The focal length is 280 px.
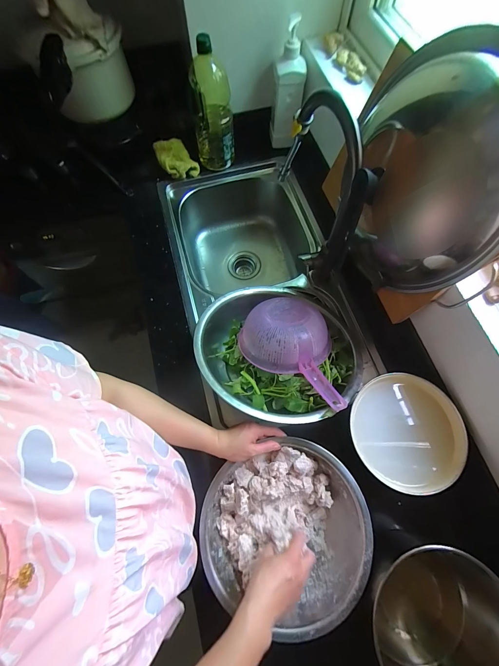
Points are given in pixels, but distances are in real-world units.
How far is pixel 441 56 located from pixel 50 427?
2.307 ft

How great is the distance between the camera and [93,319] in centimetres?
146.8

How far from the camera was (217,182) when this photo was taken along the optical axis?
0.89 metres

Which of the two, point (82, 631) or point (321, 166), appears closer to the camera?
point (82, 631)

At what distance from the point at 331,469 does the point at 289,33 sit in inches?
39.12

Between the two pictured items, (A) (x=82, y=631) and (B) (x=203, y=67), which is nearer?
(A) (x=82, y=631)

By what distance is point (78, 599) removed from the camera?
0.762ft

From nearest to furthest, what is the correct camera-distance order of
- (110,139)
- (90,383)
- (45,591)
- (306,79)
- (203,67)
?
(45,591) → (90,383) → (203,67) → (306,79) → (110,139)

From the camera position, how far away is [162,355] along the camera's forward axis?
0.69 meters

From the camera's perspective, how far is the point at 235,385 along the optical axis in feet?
2.02

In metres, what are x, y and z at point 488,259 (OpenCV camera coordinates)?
(0.342, -0.106, 0.401)

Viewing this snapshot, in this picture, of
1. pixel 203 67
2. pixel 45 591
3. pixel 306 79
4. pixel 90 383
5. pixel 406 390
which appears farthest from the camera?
pixel 306 79

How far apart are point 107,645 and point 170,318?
0.58 metres

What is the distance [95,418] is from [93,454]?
4.4cm

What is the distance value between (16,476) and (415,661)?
0.69 meters

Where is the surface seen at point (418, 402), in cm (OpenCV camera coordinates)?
(32.3, 13.4, 53.5)

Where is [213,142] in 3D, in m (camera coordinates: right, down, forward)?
(-0.111, -0.589, 0.864)

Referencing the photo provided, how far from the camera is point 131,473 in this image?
0.32 m

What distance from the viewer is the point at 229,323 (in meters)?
0.73

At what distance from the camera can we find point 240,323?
2.366 ft

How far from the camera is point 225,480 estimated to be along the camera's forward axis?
52.1cm

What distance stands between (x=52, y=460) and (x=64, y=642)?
13.1 cm
